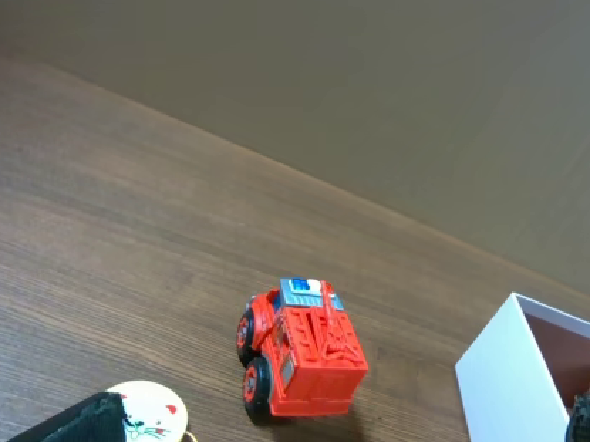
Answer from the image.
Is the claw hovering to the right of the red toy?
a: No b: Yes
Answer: b
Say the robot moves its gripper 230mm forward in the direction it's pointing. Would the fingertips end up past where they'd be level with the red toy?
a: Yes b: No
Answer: a
